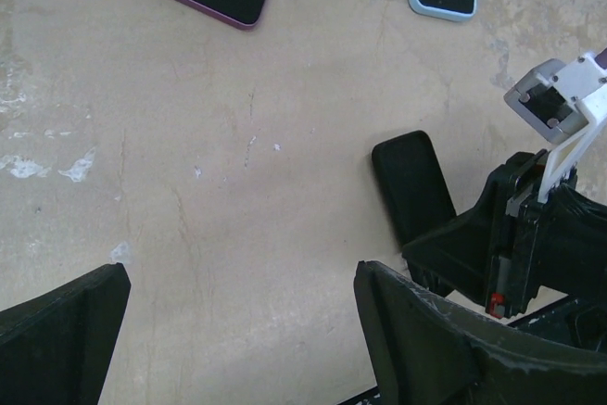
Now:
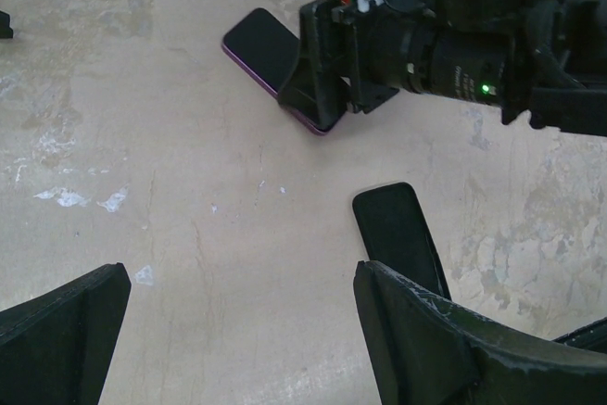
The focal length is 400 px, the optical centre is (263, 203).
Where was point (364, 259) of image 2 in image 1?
[369, 221]
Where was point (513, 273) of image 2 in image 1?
hidden
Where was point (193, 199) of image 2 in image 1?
[172, 162]
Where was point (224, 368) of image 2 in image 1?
[216, 347]
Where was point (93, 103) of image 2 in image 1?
[42, 48]
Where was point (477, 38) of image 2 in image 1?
moved
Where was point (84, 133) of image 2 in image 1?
[36, 87]
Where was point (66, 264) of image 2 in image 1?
[28, 245]
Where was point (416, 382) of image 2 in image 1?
on the gripper
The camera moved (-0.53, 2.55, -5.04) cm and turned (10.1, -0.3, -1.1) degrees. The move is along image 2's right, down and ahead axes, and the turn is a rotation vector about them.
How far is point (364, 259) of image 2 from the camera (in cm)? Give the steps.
Match in image 1: (369, 221)
Lens distortion: small
Corrected for the turn = (369, 221) rotated by (-10.1, 0.3, 1.1) degrees = (373, 295)
Parallax in y = 295 - 259 = 36 px
Pixels from centre = 295 - 203 = 92 px
Depth = (focal length * move down - pixels from centre * move ahead) / parallax = (400 * 2.55 - 92 * (-5.04)) / 36 = (1020 - (-463.68)) / 36 = 1483.68 / 36 = 41.2 cm
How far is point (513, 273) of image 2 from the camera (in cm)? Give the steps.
Match in image 1: hidden, so can't triangulate
Depth by eye ≈ 45.9 cm
